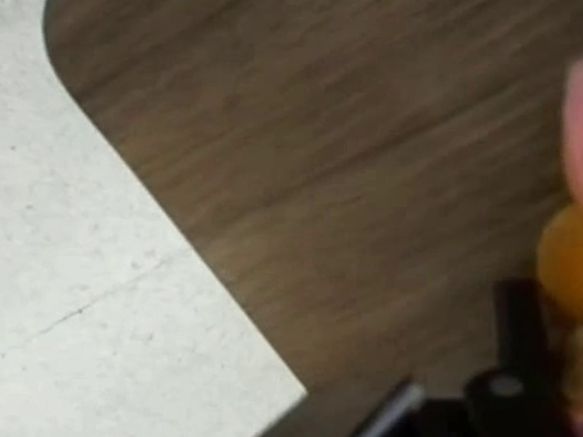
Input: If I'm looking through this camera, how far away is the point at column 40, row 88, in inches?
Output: ~38.8 inches
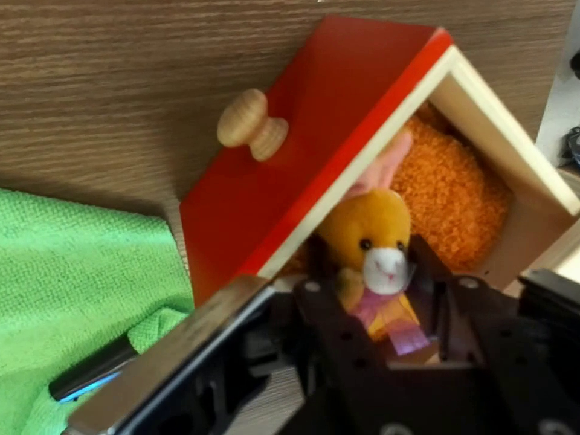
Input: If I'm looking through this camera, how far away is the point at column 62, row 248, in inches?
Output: ~8.3 inches
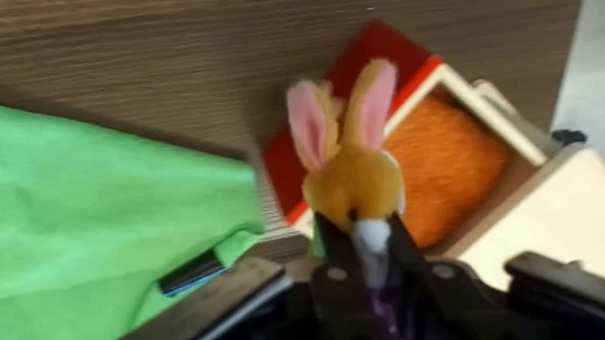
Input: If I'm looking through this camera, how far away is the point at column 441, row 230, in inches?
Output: ~14.1 inches
